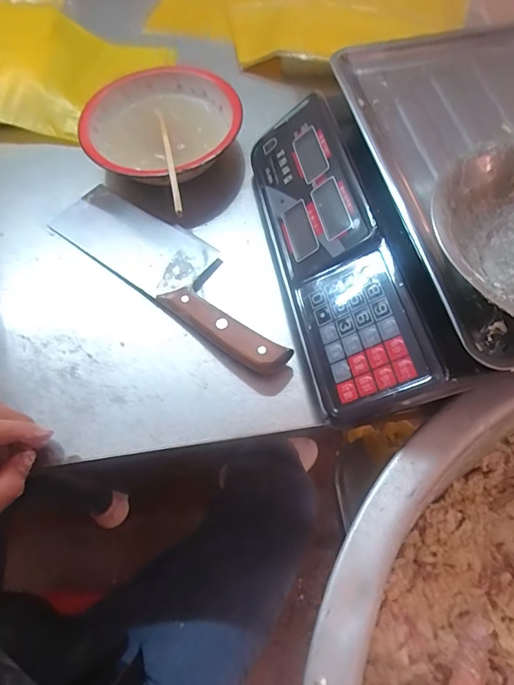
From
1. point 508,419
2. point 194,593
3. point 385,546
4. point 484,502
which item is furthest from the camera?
point 194,593

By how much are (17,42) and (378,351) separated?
514mm

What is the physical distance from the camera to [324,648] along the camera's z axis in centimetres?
27.4

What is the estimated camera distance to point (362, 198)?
35.5cm

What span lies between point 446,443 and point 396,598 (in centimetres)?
14.6

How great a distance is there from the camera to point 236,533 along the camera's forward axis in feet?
1.75

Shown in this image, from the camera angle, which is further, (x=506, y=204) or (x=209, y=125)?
(x=209, y=125)

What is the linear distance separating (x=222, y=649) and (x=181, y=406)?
0.941 feet

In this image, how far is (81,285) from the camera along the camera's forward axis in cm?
45.2

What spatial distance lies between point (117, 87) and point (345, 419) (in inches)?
17.17

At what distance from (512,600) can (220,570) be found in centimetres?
30.1

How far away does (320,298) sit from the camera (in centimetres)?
36.0

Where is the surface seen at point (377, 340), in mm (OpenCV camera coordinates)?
(94, -2, 326)

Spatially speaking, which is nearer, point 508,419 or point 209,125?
point 508,419

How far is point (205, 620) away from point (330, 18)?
30.46 inches

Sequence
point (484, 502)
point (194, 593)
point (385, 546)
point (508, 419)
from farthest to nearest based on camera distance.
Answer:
point (194, 593) > point (484, 502) > point (508, 419) > point (385, 546)

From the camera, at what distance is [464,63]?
39.4cm

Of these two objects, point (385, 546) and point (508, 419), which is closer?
point (385, 546)

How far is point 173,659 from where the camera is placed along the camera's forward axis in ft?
1.39

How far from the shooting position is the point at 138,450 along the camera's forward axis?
354 mm

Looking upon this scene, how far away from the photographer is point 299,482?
613mm

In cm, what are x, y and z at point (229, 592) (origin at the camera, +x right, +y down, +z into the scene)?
(-3.1, 28.9, 48.5)

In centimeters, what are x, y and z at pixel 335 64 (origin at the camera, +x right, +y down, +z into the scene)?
(7.2, -25.4, 38.3)
